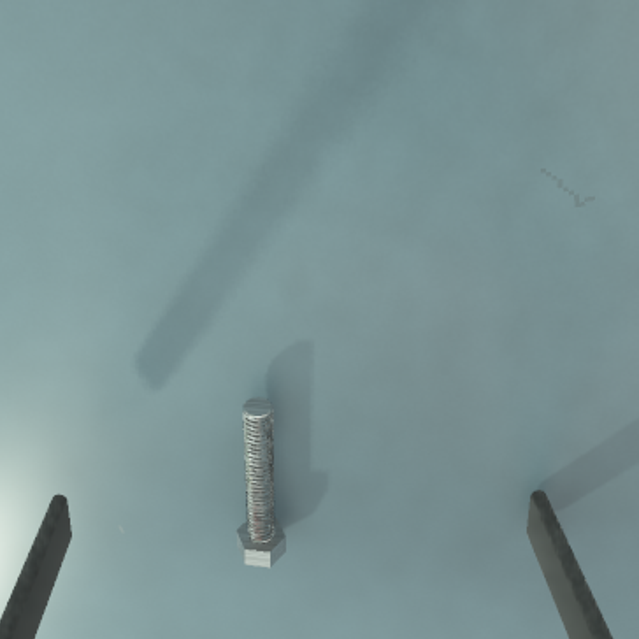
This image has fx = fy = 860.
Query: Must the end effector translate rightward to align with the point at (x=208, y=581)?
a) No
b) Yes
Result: a)
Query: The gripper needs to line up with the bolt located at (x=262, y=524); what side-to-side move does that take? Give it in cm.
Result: left: 0.7 cm
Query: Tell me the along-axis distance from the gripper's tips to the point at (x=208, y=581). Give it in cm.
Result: 1.9 cm
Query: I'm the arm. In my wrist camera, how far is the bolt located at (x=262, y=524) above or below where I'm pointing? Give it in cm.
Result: down: 0.5 cm
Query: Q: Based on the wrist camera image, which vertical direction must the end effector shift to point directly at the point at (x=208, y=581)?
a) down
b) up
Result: a)
